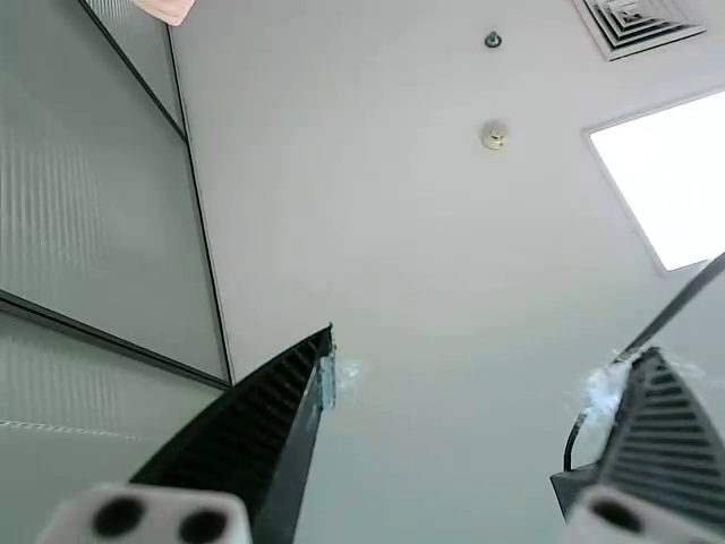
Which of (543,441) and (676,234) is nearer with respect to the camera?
(543,441)

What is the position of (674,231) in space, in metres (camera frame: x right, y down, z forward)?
(1.338, -0.175, 2.200)

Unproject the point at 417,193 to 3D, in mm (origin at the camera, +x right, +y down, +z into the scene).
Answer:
(250, -357, 2303)

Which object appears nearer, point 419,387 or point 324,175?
point 419,387

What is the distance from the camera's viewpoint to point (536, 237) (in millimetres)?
2196

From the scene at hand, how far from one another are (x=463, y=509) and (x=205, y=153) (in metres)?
1.944

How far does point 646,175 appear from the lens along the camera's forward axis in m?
2.259

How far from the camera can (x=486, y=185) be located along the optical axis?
2.274 meters

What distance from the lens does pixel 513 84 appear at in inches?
93.80

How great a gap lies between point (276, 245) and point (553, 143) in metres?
1.324

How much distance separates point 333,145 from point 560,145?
3.358ft

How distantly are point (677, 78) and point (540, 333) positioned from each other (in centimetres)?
133.9

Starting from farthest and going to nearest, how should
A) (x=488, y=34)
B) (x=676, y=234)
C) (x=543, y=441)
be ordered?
(x=488, y=34) > (x=676, y=234) > (x=543, y=441)

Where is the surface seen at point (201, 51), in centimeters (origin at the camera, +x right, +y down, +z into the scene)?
(-81.9, -112.4, 261.6)

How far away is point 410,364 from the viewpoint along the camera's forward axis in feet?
6.958

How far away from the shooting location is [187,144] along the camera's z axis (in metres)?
2.510

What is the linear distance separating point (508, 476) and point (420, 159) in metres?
1.384

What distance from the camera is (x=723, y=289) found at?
2023 mm

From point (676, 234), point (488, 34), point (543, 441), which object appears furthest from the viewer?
point (488, 34)

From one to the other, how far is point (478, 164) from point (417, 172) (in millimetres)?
275

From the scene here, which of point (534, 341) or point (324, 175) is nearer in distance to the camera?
point (534, 341)

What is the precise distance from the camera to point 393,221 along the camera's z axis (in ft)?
7.492

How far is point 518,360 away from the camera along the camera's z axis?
2079 mm
